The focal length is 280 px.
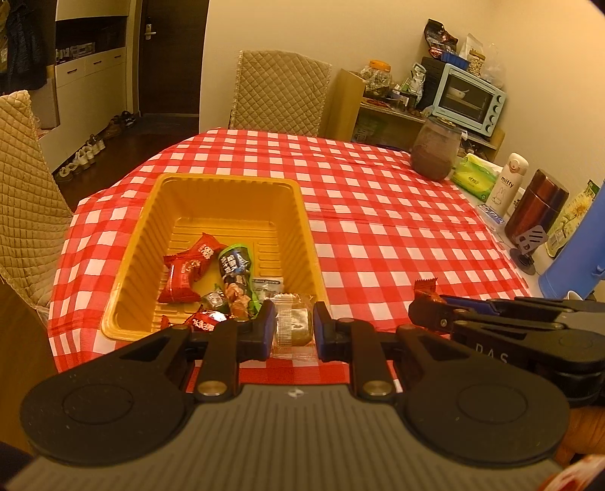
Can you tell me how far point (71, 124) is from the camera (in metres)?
1.620

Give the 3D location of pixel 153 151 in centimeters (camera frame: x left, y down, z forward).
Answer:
(122.3, -75.3, 214.2)

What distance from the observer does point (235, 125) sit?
1.237 metres

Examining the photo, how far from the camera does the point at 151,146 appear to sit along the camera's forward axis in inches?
87.35

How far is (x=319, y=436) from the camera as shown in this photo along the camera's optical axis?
45mm

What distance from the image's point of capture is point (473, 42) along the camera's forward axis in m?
1.075

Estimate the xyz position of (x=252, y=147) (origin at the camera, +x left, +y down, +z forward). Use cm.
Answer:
(10.1, -21.9, 65.2)

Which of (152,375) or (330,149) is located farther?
(330,149)

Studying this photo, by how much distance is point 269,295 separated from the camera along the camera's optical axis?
31.4 centimetres

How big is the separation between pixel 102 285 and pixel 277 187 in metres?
0.289

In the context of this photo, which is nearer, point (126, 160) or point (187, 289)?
point (187, 289)

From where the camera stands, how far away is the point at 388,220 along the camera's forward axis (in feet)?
1.670

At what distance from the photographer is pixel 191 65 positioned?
97.58 inches

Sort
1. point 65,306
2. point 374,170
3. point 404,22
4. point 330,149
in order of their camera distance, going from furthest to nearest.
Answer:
point 404,22, point 330,149, point 374,170, point 65,306

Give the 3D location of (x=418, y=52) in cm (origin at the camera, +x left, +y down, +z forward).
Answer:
(-70.4, -106.1, 123.3)

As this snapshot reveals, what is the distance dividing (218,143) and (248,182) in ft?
0.989

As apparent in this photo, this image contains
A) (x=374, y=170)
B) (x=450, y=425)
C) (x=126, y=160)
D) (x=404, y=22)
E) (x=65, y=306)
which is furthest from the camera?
(x=126, y=160)

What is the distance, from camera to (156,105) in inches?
108.29

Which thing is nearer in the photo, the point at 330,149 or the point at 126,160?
the point at 330,149

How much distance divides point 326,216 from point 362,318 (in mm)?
206

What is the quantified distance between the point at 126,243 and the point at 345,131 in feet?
3.703

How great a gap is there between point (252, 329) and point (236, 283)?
0.196m

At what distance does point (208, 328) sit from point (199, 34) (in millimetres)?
3129
